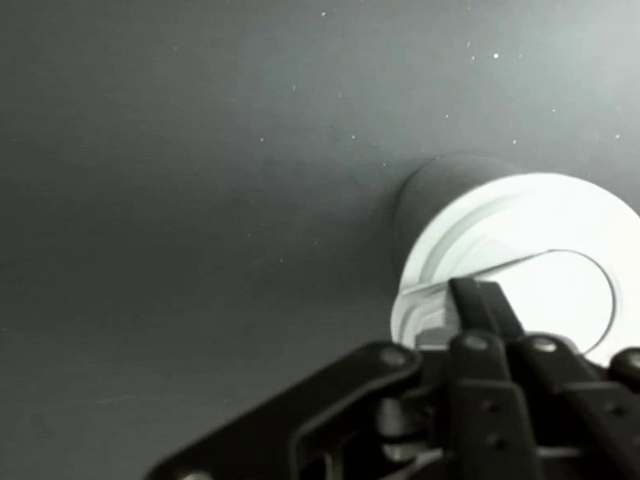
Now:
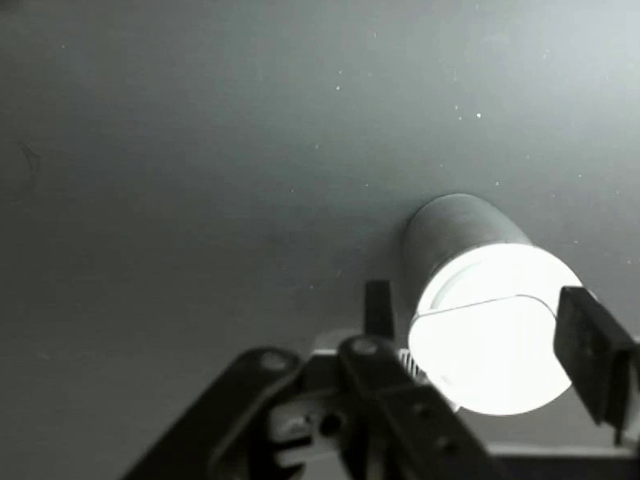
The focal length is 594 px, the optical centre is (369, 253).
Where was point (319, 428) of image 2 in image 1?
on the gripper
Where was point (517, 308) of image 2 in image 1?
[555, 270]
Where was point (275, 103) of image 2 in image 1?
[244, 29]
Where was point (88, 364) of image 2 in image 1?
[8, 343]
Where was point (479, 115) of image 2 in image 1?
[495, 55]
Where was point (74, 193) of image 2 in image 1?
out of view
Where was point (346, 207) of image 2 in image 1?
[326, 164]
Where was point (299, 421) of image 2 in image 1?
on the gripper
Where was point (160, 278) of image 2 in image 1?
[97, 242]
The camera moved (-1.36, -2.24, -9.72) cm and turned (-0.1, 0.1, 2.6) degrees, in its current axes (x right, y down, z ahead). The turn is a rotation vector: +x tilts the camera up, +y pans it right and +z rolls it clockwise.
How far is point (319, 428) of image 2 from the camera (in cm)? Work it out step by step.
Same point in image 1: it moves with the camera, so can't triangulate
Depth ≈ 11.7 cm
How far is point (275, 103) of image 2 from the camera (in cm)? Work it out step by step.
Same point in image 1: (244, 29)
Lens distortion: small
Corrected for the turn = (244, 29) rotated by (0.1, -0.1, -2.6) degrees = (233, 34)
Disparity in y = 34 - 103 = -69 px
Pixels from centre = 34 - 253 = -219 px
Depth = (focal length · move down - pixels from centre · move ahead) / disparity = (594 · (-2.24) - (-219) · (-9.72)) / (-69) = (-1330.56 - 2128.68) / (-69) = -3459.24 / (-69) = 50.1 cm
